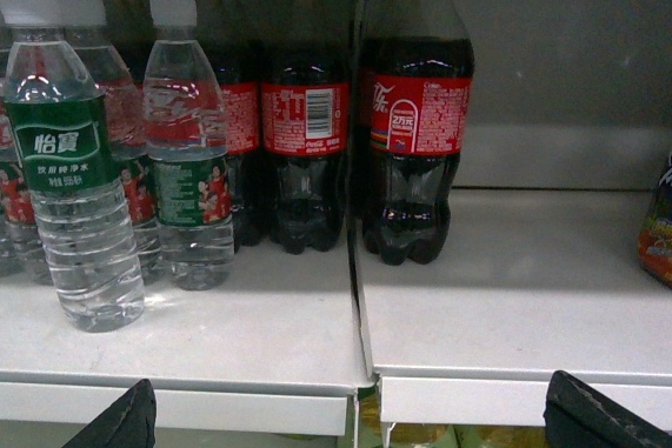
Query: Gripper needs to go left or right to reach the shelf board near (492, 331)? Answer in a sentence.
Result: With respect to the fingers, the shelf board near (492, 331) is located on the right.
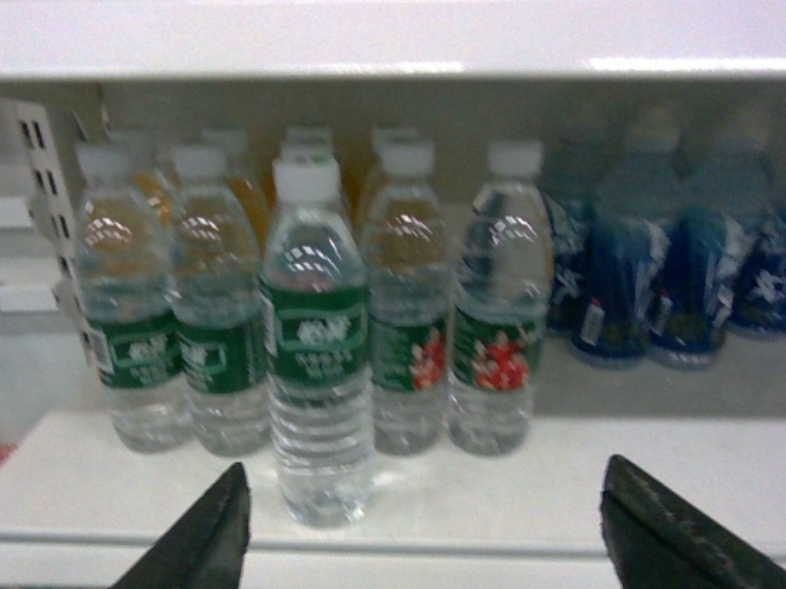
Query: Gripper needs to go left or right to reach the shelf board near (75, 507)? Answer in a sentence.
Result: With respect to the fingers, the shelf board near (75, 507) is located on the left.
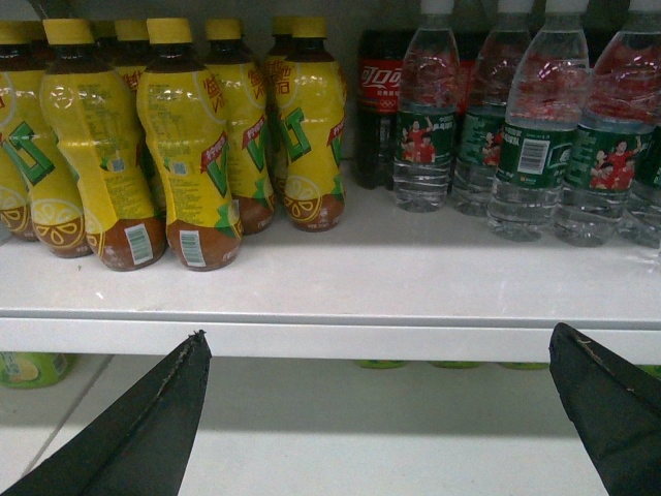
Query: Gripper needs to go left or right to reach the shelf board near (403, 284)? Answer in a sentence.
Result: With respect to the fingers, the shelf board near (403, 284) is located on the right.
